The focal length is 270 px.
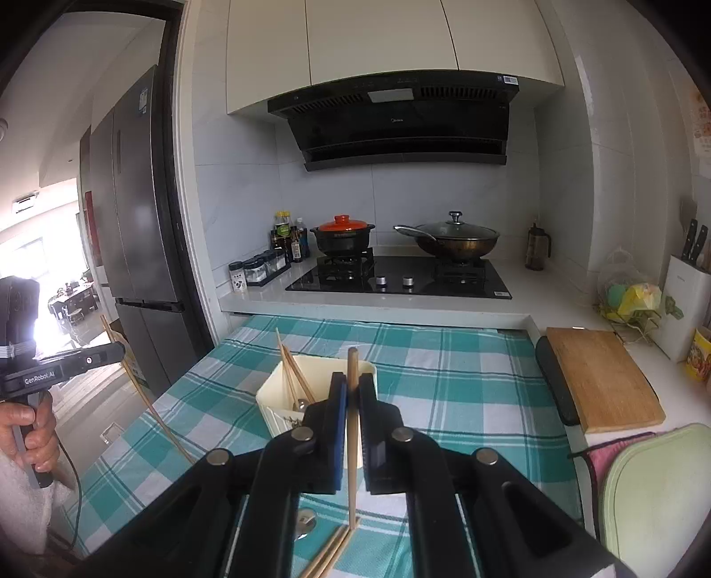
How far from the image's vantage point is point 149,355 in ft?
4.18

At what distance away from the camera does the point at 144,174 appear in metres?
0.75

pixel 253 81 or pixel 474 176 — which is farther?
pixel 474 176

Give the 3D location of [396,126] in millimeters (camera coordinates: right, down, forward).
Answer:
(179, -703, 888)

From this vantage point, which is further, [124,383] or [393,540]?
[124,383]

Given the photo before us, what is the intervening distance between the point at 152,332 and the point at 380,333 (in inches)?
46.53

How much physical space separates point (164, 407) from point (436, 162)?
1310mm

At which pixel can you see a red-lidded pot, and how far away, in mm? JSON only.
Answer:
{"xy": [342, 234], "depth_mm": 951}

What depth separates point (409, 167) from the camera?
108.7 centimetres

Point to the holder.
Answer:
(276, 400)

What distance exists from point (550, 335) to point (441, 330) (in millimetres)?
297

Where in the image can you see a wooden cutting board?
(600, 383)

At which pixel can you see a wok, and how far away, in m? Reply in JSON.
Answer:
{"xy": [458, 236], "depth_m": 0.801}

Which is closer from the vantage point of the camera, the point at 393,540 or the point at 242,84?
the point at 393,540

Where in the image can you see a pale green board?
[658, 489]

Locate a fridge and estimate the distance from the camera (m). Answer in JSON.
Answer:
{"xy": [133, 200], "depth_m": 0.823}

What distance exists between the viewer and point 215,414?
1.606 feet

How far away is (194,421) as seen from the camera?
1.530 feet

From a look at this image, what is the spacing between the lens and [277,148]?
3.947 feet

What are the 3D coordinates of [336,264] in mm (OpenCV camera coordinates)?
(-54, -163, 1028)

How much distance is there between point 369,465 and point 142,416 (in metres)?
0.66

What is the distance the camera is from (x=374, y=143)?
3.194ft

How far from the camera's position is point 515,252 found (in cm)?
108.2
